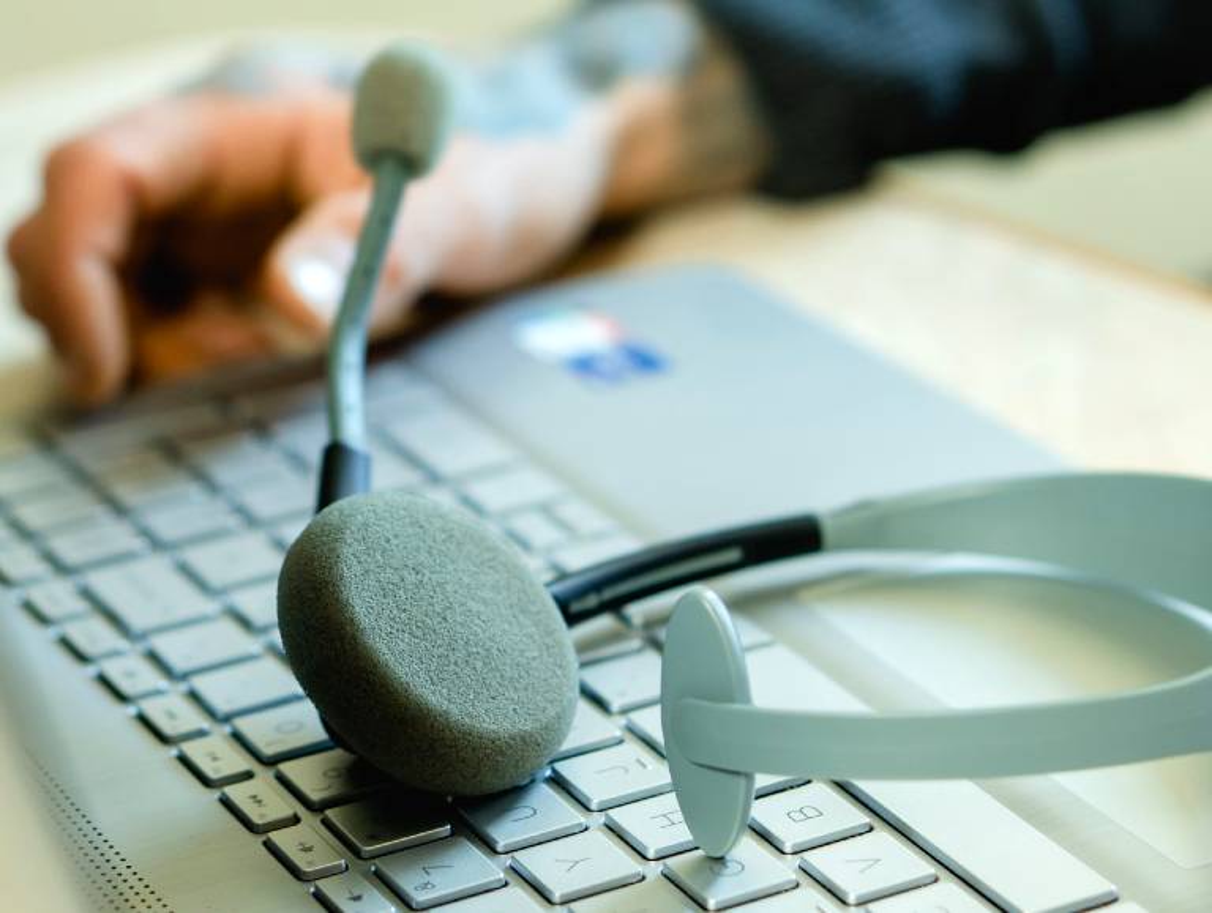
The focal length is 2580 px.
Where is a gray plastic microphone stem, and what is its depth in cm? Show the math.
Location: (360, 305)
Opposite edges: (335, 440), (392, 156)
Size in pixels = √((392 − 335)² + (440 − 156)²) = 290 px
Real size ≈ 5.8 cm
Depth = focal length × real size ÷ size in pixels = 2580 × 5.8 ÷ 290 = 51.6 cm
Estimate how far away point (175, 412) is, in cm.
58.1
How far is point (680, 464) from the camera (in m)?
0.547
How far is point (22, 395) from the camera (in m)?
0.593
